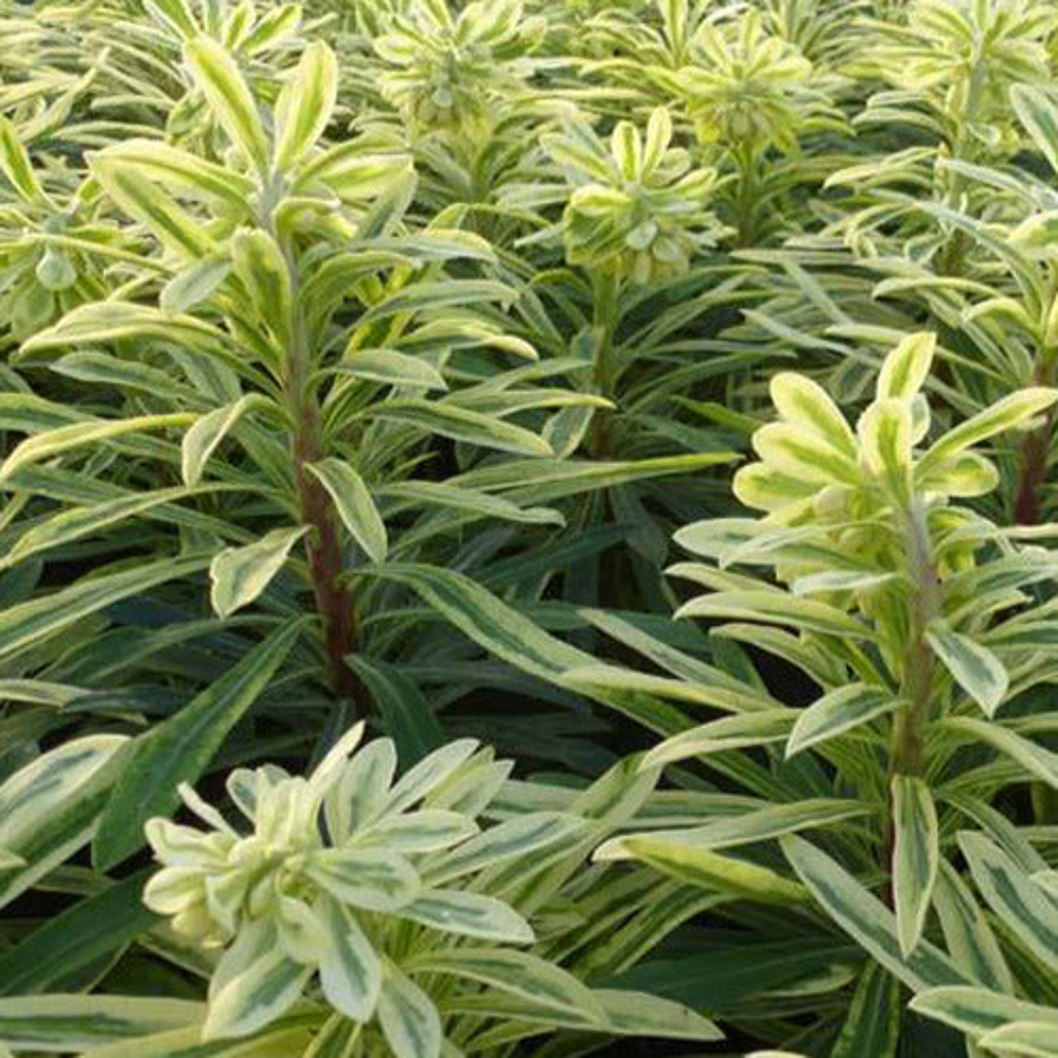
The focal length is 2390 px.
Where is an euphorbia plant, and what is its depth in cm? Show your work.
Position in the image: (293, 324)
Opposite edges: (216, 45), (362, 705)
Size in the image = sqrt((362 - 216)**2 + (705 - 45)**2) = 676 px
Actual size ~ 26.2 cm
Depth = focal length * actual size / size in the image = 2390 * 26.2 / 676 = 92.6 cm
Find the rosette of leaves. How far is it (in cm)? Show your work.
Position in the image: (752, 108)
Opposite edges: (728, 22), (767, 227)
Size in the image = sqrt((767 - 728)**2 + (227 - 22)**2) = 209 px
Actual size ~ 10.9 cm
Depth = focal length * actual size / size in the image = 2390 * 10.9 / 209 = 124.6 cm
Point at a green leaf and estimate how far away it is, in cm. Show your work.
Position in the image: (519, 637)
Opposite edges: (388, 563), (682, 728)
Size in the image = sqrt((682 - 388)**2 + (728 - 563)**2) = 337 px
Actual size ~ 13.1 cm
Depth = focal length * actual size / size in the image = 2390 * 13.1 / 337 = 92.9 cm
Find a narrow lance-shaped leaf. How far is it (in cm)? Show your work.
Position in the image: (185, 748)
Opposite edges: (94, 855), (293, 623)
Size in the image = sqrt((293 - 94)**2 + (855 - 623)**2) = 306 px
Actual size ~ 11.3 cm
Depth = focal length * actual size / size in the image = 2390 * 11.3 / 306 = 88.3 cm
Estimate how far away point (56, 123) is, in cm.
123.6
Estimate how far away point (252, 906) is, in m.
0.730
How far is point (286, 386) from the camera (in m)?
0.948
